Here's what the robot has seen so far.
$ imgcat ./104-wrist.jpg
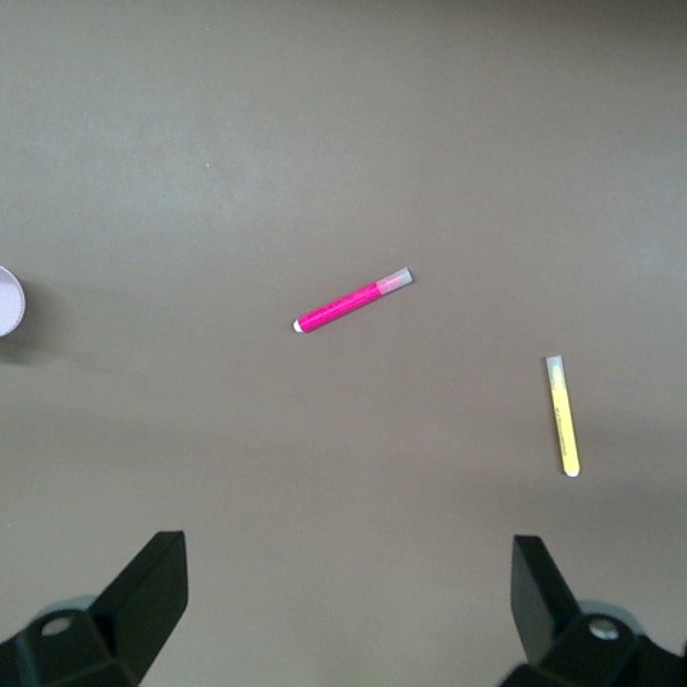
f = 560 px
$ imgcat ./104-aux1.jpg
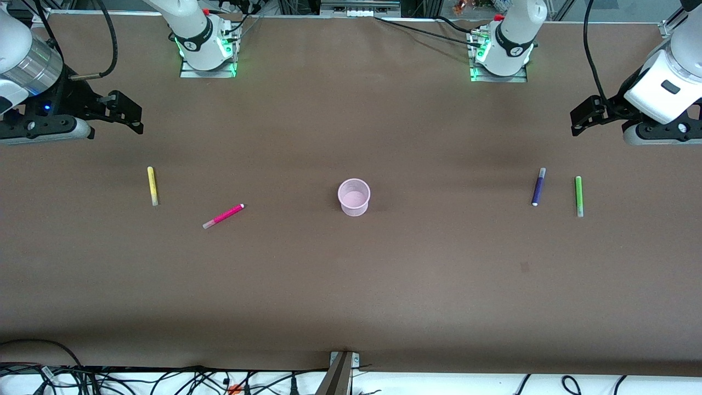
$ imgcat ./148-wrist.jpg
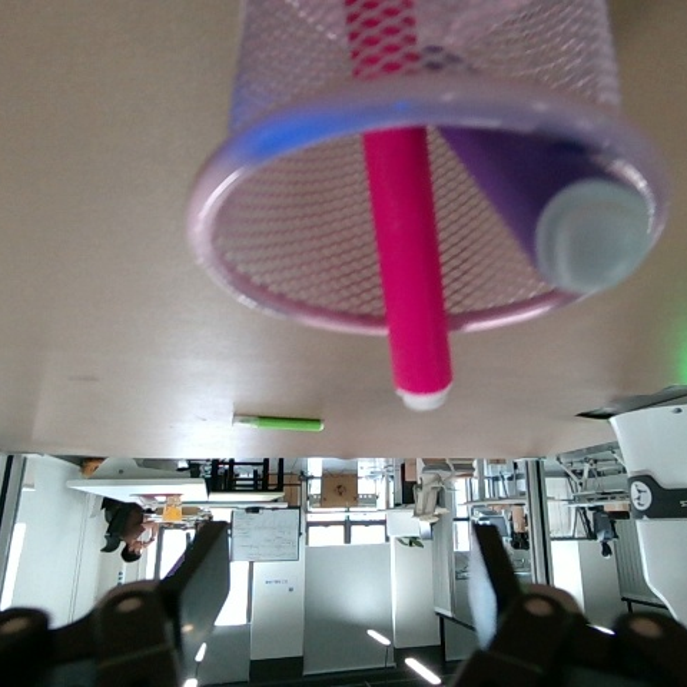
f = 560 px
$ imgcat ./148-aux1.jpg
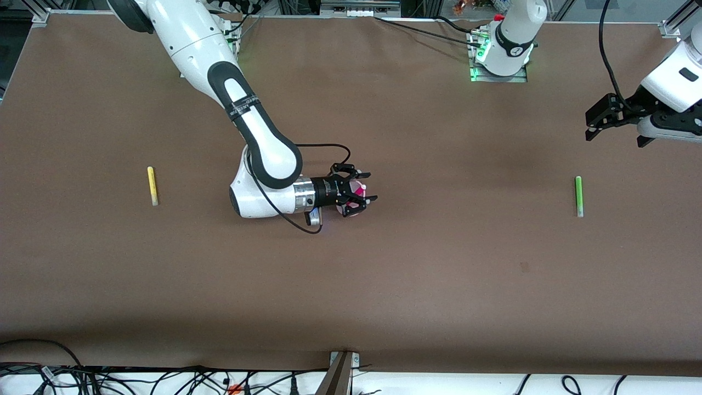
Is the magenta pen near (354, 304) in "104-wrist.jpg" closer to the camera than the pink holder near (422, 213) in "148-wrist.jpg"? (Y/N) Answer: N
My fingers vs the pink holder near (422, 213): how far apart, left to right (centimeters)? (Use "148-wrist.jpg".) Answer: right 1.8 cm
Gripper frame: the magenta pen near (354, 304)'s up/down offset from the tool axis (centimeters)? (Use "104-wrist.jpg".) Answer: up 5.4 cm
